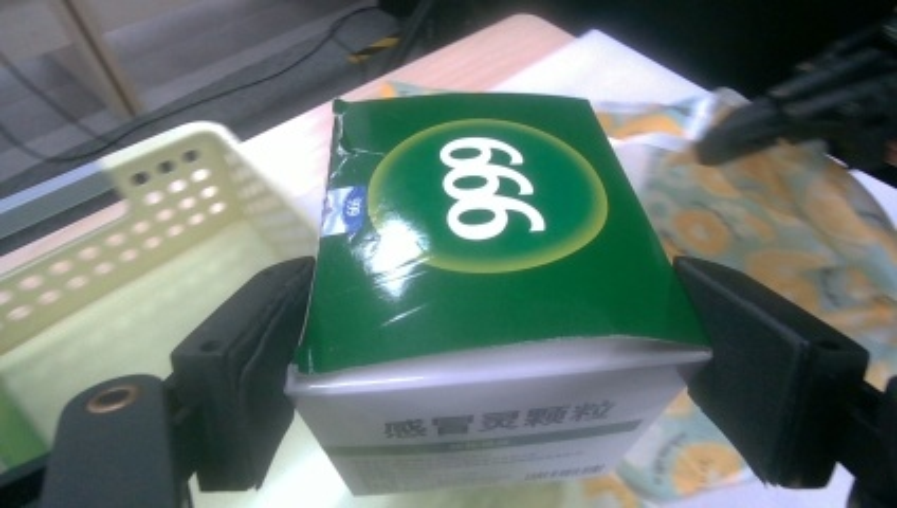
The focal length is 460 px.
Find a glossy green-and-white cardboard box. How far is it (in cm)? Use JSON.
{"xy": [487, 276], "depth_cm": 7.6}
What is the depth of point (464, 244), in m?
0.081
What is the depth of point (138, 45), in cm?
150.1
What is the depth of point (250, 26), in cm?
163.1
